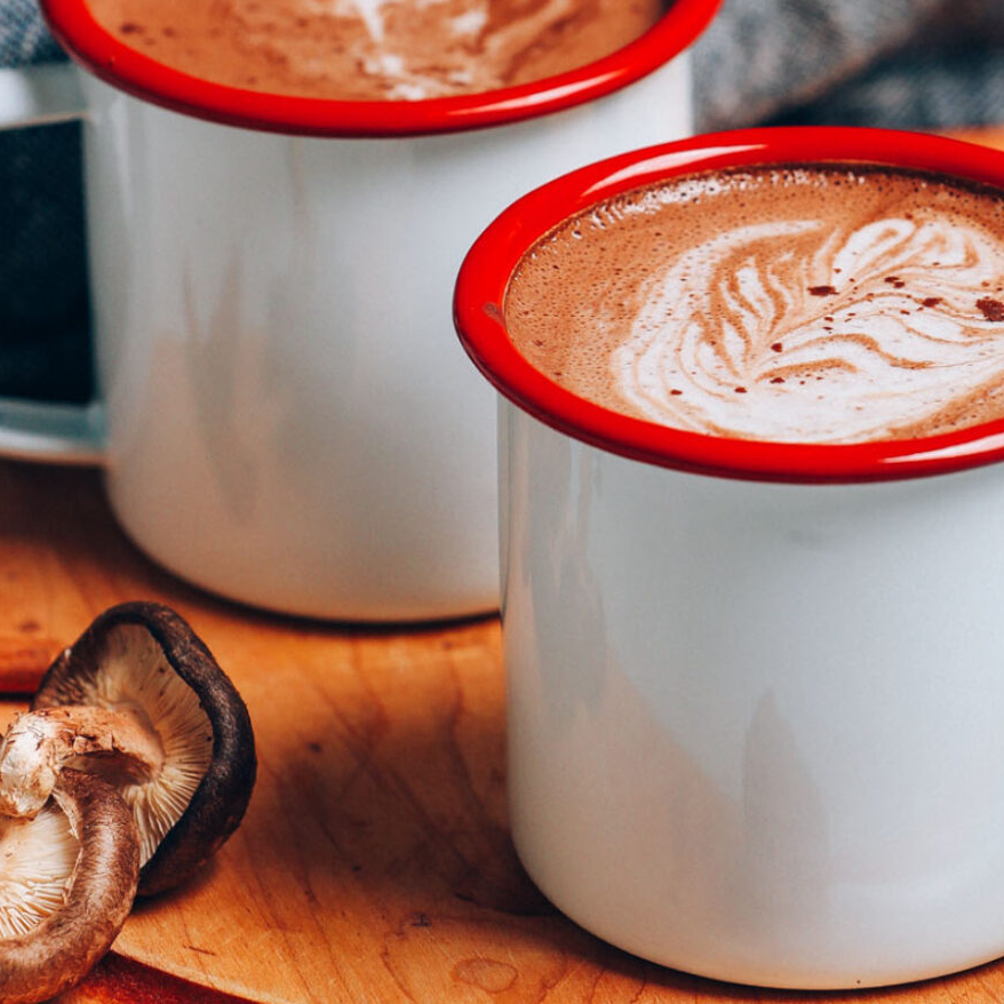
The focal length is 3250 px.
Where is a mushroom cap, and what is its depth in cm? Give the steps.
Position in the image: (181, 724)
Endpoints: (113, 607), (209, 857)
Span in the image = sqrt((209 - 113)^2 + (857 - 607)^2) = 268 px
True span: about 3.4 cm
Distance from the camera = focal length * true span / span in the image = 3250 * 3.4 / 268 = 41.2 cm
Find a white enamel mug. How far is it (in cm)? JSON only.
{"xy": [855, 635], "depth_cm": 37.3}
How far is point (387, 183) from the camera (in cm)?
43.3
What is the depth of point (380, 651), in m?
0.467
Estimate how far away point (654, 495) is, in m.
0.368
